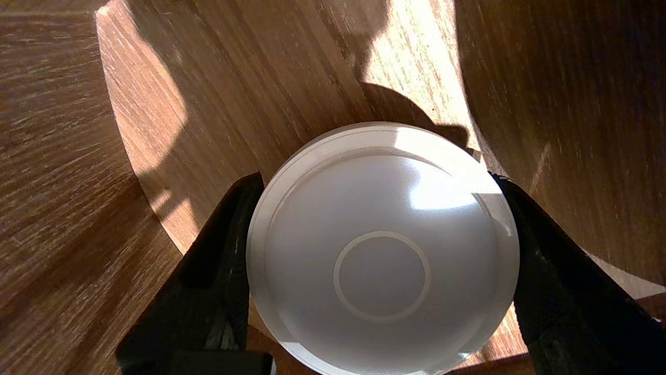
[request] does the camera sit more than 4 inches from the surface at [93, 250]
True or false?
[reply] True.
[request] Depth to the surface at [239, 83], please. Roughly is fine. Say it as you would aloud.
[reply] Five inches.
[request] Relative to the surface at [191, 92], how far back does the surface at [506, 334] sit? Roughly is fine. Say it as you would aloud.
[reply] Two inches.
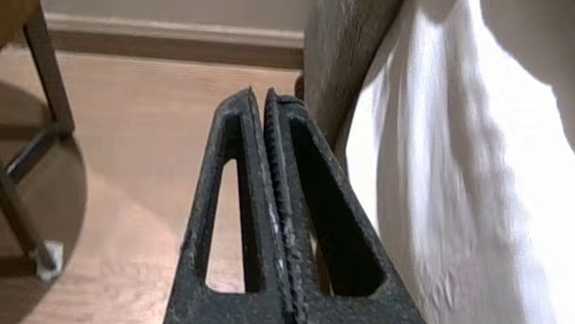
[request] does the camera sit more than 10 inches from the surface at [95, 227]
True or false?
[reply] True.
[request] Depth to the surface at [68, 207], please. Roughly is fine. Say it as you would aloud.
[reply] Thirty inches.
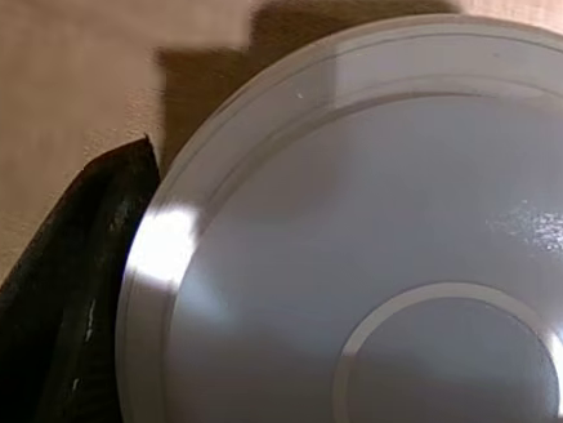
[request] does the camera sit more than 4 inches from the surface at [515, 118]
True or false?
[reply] False.
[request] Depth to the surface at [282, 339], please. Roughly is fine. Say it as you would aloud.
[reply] Three inches.
